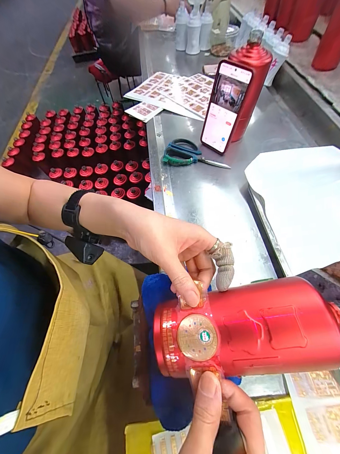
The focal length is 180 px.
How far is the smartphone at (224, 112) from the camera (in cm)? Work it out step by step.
Edges: (238, 64), (209, 148)
Real size across the view ≈ 20.2 cm
Apparent size = √((238 - 209)² + (148 - 64)²) = 89 px
Distance from the camera = focal length × real size / apparent size = 180 × 20.2 / 89 = 40.9 cm
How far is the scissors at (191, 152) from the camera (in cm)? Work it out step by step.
Edges: (163, 162), (230, 167)
Real size across the view ≈ 16.7 cm
Apparent size = √((230 - 163)² + (167 - 162)²) = 67 px
Distance from the camera = focal length × real size / apparent size = 180 × 16.7 / 67 = 44.9 cm
